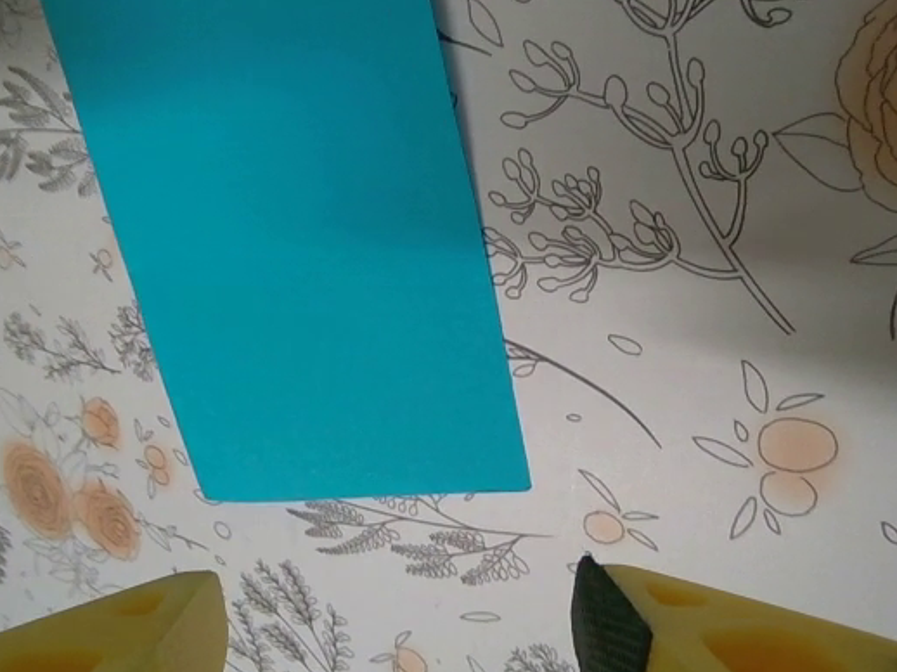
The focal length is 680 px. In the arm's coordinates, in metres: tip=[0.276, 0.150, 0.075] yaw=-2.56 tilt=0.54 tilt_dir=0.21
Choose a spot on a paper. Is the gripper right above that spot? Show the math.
Paper: pixel (286, 220)
Going straight down, the gripper lands at: (546, 437)
Offset right in the picture ≈ -0.063 m
Offset up in the picture ≈ 0.046 m
Picture right, in the arm's axes = (cos(yaw), sin(yaw)) = (cos(-2.56), sin(-2.56)) = (-0.836, -0.549)
Picture up, in the arm's axes = (-sin(yaw), cos(yaw)) = (0.549, -0.836)
Move = offset right * picture right + offset up * picture up = -0.063 * (-0.836, -0.549) + 0.046 * (0.549, -0.836) = (0.078, -0.004) m
New position = tip + move = (0.276, 0.150) + (0.078, -0.004) = (0.354, 0.146) m
Length of the move = sqrt(0.078^2 + (-0.004)^2) = 0.078 m
Lined up (within 0.02 m)? 0.078 >= 0.02, so no
